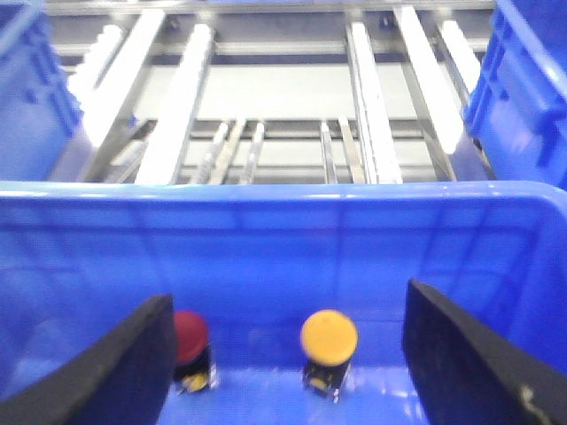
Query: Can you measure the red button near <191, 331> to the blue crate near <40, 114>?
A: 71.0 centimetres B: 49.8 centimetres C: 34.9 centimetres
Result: C
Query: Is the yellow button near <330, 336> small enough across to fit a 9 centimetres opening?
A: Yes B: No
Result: A
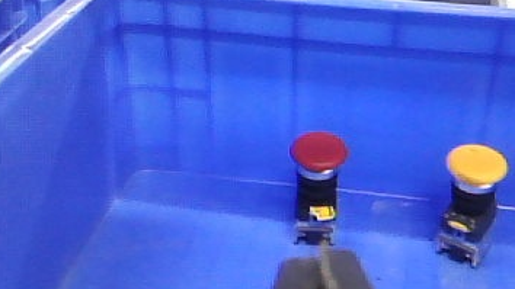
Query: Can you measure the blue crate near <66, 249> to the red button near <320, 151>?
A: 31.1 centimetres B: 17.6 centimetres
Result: B
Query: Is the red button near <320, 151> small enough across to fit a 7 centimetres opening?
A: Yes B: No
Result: A
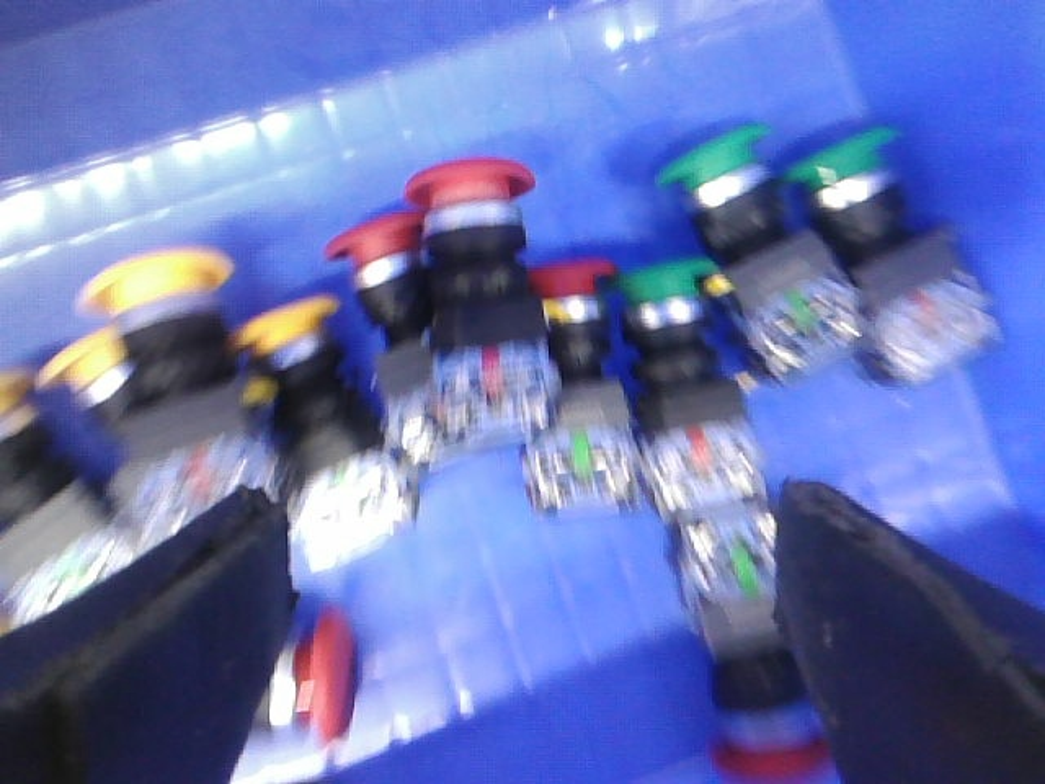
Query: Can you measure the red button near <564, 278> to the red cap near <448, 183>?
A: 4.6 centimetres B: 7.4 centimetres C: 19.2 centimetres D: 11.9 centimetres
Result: A
